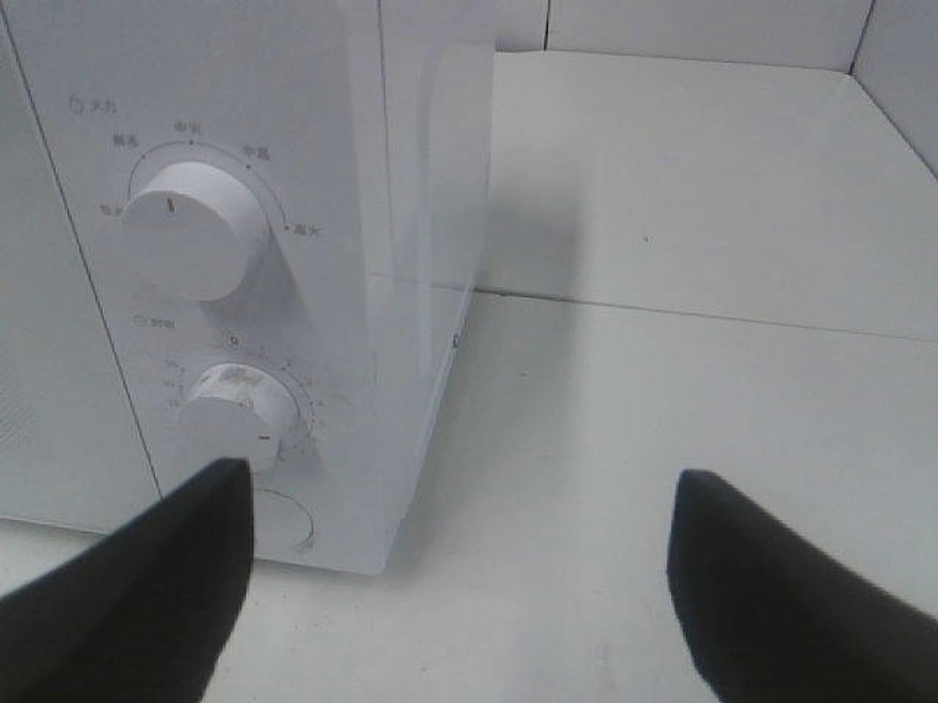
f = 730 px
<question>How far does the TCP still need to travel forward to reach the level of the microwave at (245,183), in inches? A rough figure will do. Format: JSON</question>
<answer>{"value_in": 4}</answer>
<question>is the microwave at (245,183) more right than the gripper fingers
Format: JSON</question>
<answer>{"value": false}</answer>
